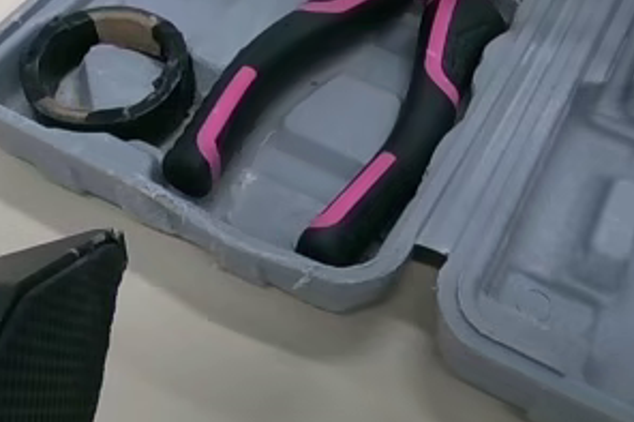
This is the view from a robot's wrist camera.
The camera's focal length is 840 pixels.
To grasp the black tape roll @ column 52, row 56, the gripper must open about 4.2 centimeters.
